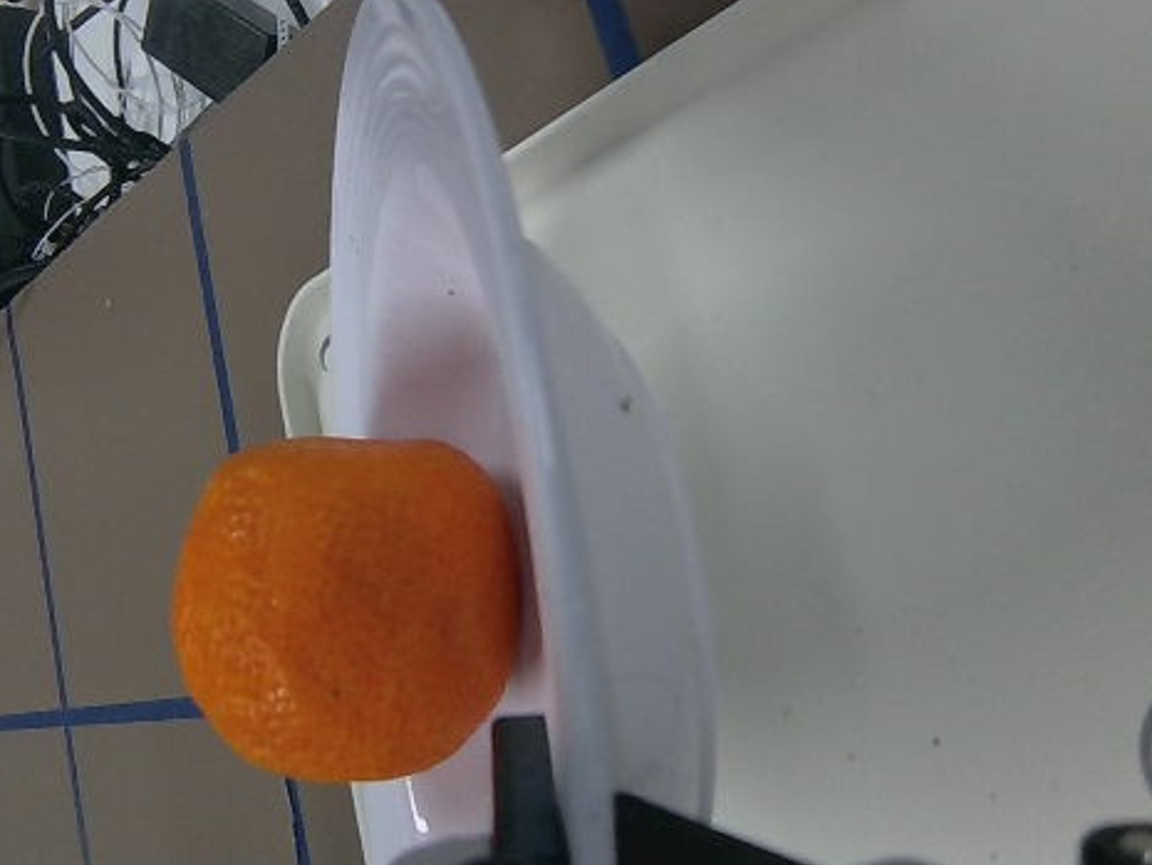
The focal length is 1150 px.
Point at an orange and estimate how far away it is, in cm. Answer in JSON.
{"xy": [348, 591], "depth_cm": 18.0}
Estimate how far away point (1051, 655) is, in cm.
22.0
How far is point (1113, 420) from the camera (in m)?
0.21
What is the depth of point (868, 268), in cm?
24.5
